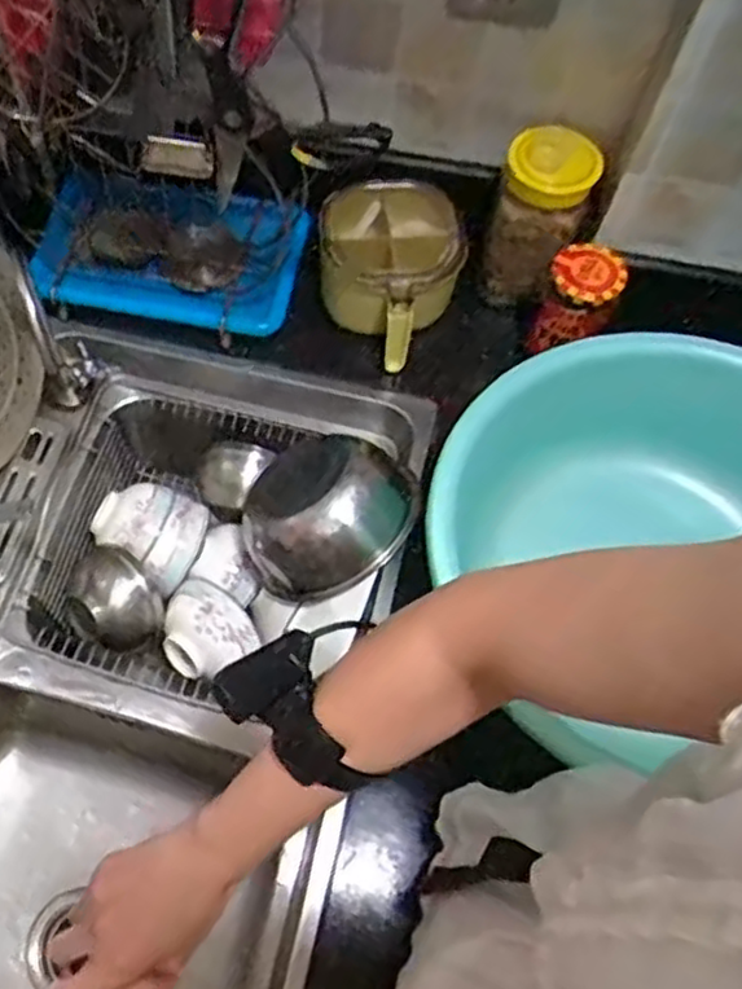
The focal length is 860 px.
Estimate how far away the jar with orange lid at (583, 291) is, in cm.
81.3
